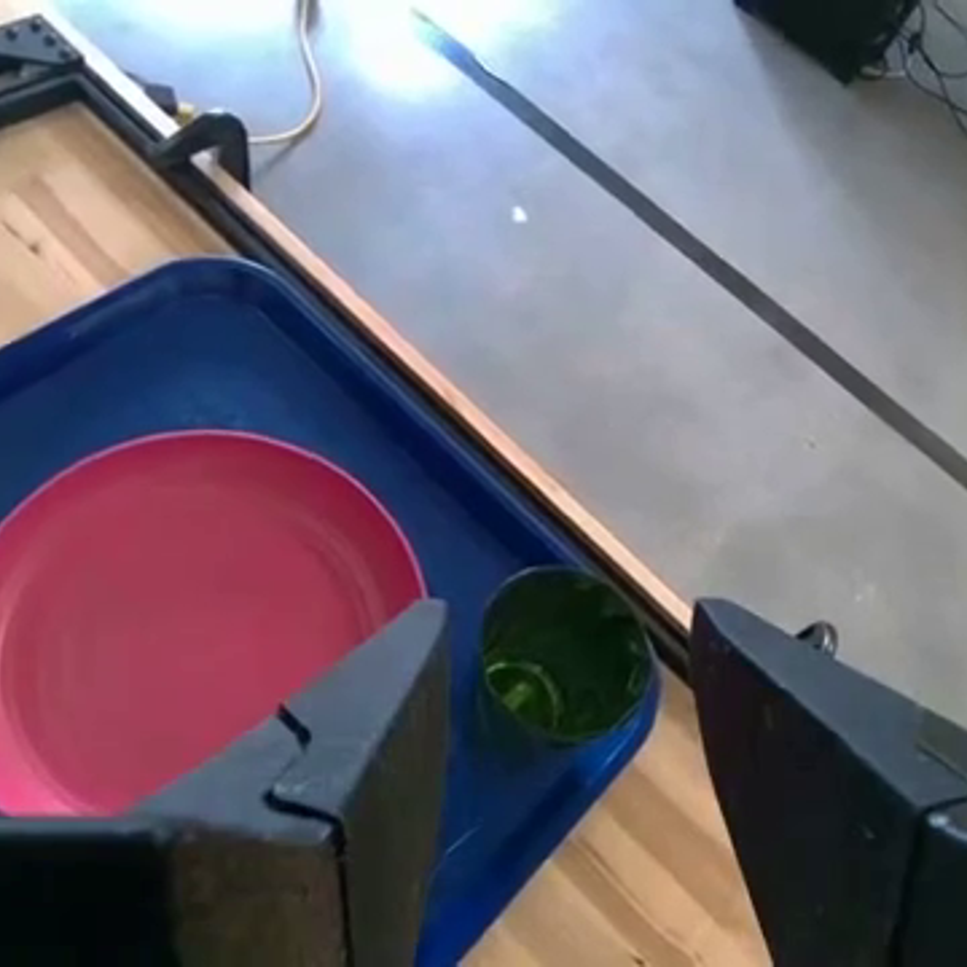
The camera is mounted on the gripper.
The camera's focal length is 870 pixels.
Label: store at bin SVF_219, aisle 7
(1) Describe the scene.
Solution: A dark two-fingered gripper is held over a wooden table with a blue tray, a pink plate and a green cup. Beyond the table edge is a grey floor with a dark stripe, a pale cable and a black object with wires near it.
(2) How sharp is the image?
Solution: Somewhat soft and blurry
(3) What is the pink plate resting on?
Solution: A blue tray
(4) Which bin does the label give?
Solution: The label gives bin SVF_219.
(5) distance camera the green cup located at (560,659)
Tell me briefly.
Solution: The depth is 47.5 cm.
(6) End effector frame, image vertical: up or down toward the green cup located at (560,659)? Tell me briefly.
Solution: Direction: down.
